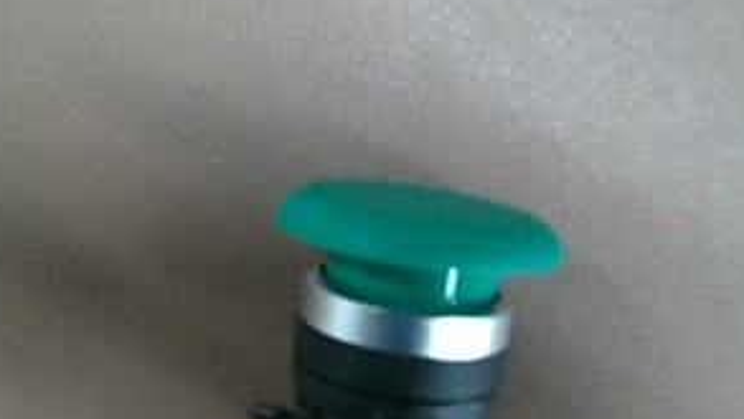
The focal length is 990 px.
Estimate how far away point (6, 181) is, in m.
0.155
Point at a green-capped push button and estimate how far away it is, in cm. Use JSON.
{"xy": [420, 250], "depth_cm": 12.3}
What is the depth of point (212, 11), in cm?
15.0
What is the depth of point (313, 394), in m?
0.134
